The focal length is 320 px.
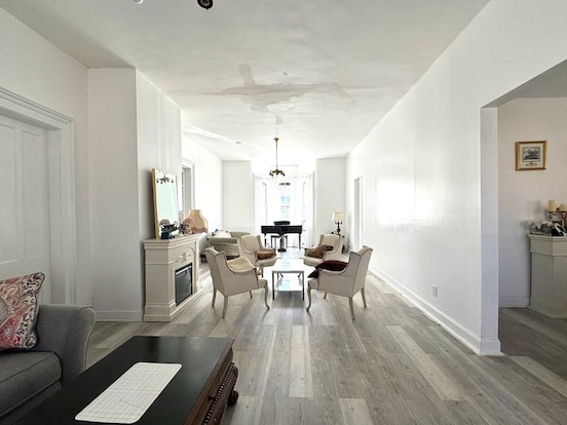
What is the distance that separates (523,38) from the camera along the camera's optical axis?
2.30 m

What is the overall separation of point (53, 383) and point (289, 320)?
2433 millimetres

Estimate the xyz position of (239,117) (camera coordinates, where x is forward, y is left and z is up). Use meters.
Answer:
(5.76, 0.79, 1.72)

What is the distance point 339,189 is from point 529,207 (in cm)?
633

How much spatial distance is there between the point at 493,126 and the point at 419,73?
4.80 ft

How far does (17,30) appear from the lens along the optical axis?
287 cm

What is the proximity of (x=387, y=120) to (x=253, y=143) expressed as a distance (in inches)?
137

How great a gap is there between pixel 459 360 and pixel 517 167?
285 cm

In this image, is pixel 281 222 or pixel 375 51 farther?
pixel 281 222

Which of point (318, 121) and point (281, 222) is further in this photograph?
point (281, 222)

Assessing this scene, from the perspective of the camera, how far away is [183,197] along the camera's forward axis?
748cm

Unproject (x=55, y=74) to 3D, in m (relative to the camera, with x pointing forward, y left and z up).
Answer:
(3.35, 2.39, 1.45)

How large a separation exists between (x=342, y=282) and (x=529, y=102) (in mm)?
3423

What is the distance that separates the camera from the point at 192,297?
4.73 m

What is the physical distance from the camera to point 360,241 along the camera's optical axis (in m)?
8.40

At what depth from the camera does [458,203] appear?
322cm

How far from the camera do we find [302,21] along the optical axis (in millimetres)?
2839

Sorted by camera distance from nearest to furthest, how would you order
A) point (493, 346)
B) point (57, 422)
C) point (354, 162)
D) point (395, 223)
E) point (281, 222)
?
point (57, 422), point (493, 346), point (395, 223), point (354, 162), point (281, 222)

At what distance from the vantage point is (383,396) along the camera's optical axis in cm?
221

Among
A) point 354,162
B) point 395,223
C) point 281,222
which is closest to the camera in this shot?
point 395,223

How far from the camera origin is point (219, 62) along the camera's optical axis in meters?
3.61

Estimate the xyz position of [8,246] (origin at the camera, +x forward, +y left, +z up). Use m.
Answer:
(2.94, 2.54, -0.32)

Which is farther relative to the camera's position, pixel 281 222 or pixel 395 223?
pixel 281 222
